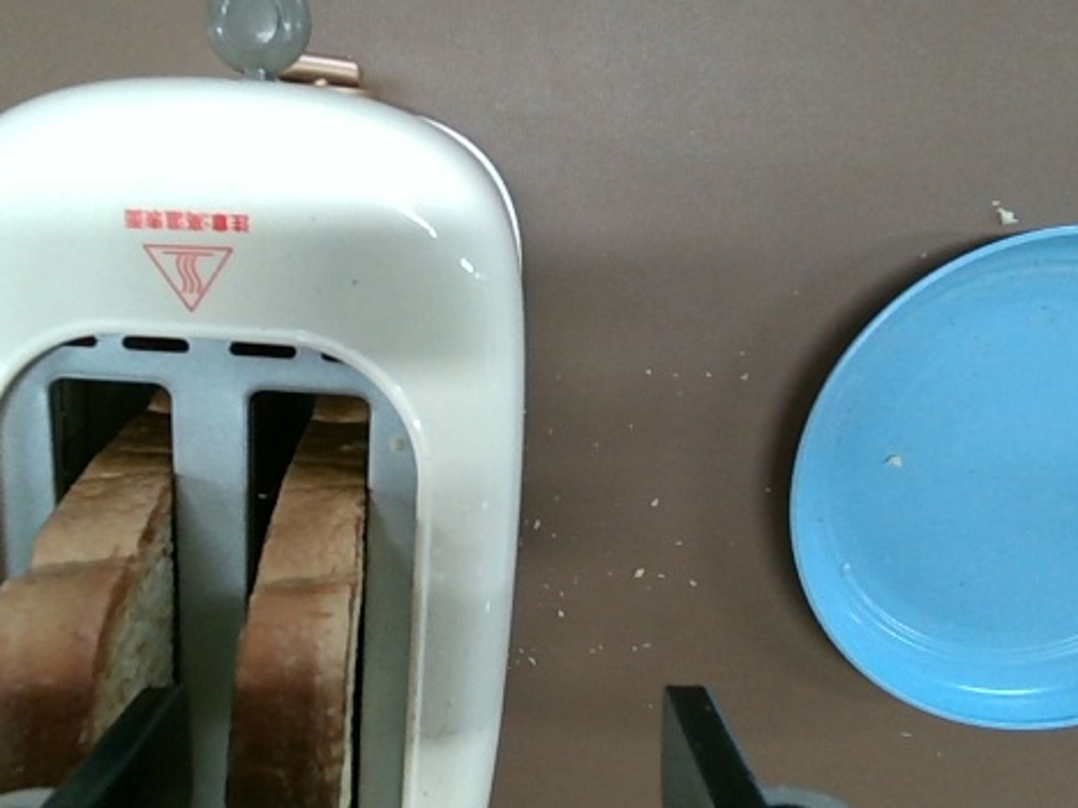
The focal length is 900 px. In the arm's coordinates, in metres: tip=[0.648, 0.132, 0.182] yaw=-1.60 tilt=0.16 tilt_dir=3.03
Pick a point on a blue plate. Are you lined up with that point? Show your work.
Blue plate: at (1007, 467)
Going straight down, the gripper lands at: (437, 628)
Offset right in the image ≈ 0.212 m
Offset up in the image ≈ -0.025 m (measured in the arm's xy plane; from this camera angle, the point appears above the landing spot)
Image right, in the arm's axes = (cos(yaw), sin(yaw)) = (cos(-1.60), sin(-1.60)) = (-0.029, -1.000)
Image up, in the arm's axes = (-sin(yaw), cos(yaw)) = (1.000, -0.029)
Move = offset right × image right + offset up × image up = 0.212 × (-0.029, -1.000) + (-0.025) × (1.000, -0.029) = (-0.031, -0.211) m
Goal = tip + move = (0.648, 0.132) + (-0.031, -0.211) = (0.617, -0.079) m
Length of the move = √((-0.031)² + (-0.211)²) = 0.213 m
Lined up (within 0.02 m)? 0.213 ≥ 0.02, so no
